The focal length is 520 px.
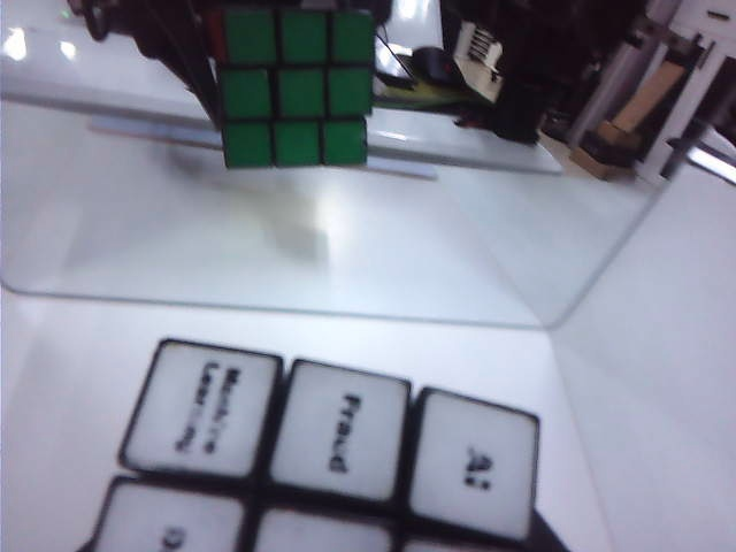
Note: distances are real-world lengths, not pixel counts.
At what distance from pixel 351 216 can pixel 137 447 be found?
161 mm

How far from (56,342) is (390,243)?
0.125 m

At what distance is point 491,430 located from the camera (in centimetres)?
8.2

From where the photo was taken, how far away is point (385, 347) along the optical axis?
7.40 inches

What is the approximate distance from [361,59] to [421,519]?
0.139 meters

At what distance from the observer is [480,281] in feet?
0.737

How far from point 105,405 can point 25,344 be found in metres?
0.030

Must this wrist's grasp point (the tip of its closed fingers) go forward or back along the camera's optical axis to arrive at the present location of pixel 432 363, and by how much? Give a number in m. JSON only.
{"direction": "forward", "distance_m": 0.095}

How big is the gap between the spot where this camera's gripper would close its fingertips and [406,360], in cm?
9.5

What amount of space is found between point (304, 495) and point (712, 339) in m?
0.241

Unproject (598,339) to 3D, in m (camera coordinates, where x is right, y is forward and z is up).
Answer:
(0.095, 0.224, -0.027)

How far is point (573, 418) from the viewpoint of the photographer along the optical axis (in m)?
0.194

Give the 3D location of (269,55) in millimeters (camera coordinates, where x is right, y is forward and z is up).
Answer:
(-33, 160, 67)

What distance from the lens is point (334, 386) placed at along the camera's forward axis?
0.084 m

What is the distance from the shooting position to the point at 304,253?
8.05 inches

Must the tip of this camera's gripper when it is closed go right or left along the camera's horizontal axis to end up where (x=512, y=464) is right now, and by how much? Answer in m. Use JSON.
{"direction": "right", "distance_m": 0.030}

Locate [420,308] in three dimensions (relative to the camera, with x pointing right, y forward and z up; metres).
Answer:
(0.017, 0.204, -0.012)

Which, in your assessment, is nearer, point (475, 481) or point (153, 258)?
point (475, 481)

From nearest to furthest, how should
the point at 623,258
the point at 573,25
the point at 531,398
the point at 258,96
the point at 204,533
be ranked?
the point at 204,533, the point at 258,96, the point at 531,398, the point at 623,258, the point at 573,25

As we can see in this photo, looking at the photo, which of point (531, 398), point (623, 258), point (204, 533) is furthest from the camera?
point (623, 258)

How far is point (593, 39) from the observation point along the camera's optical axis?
14.25 inches

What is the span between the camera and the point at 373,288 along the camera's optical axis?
204 mm

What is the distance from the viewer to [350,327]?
0.189m

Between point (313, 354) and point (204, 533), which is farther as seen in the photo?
point (313, 354)

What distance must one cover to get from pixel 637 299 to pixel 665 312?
15 mm

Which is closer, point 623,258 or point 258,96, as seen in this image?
point 258,96

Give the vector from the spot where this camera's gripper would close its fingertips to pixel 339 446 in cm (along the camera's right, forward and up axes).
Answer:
(0.4, -1.7, 1.3)
